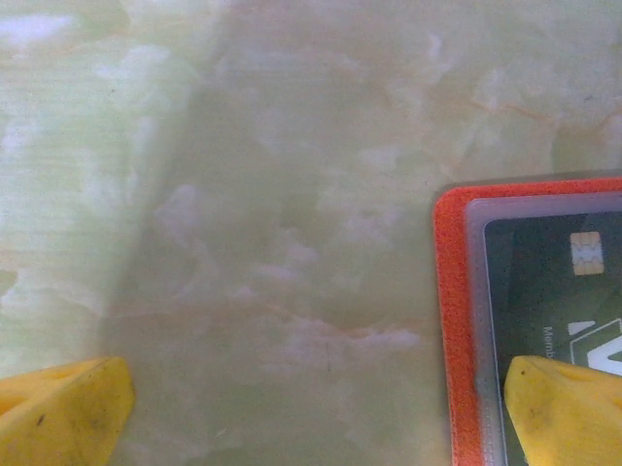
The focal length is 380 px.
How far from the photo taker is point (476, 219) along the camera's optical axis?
0.339ft

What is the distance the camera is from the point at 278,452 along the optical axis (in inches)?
3.80

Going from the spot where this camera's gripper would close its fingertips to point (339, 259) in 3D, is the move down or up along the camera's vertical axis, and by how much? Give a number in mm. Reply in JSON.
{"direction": "up", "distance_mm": 23}

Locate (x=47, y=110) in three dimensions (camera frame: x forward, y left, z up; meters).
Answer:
(0.097, 0.067, 0.031)

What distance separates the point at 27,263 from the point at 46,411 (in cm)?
4.5

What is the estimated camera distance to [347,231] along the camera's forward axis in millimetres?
102

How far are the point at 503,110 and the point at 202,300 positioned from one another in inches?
3.87

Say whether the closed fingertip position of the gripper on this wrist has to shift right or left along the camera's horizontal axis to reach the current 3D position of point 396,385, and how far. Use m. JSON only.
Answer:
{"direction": "right", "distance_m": 0.021}

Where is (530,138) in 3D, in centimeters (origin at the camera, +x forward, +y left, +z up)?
(10.8, -6.3, 2.7)

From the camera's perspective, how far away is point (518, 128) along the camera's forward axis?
4.25 inches

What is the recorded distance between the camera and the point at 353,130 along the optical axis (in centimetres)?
10.4

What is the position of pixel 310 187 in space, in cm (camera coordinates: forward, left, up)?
(10.1, 0.0, 1.2)

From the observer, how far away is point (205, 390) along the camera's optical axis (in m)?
0.096

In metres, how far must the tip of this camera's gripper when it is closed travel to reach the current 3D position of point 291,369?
0.009

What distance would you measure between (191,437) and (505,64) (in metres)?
0.132

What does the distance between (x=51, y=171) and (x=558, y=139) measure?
138 mm

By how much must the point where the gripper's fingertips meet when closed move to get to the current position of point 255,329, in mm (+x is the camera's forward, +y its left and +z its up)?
(3, 15, 5)

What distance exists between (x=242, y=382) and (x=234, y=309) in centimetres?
1.9

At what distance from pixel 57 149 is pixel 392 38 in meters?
0.094

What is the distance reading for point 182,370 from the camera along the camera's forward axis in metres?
0.096

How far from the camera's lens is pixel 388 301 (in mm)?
101

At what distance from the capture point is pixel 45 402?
6.5 cm
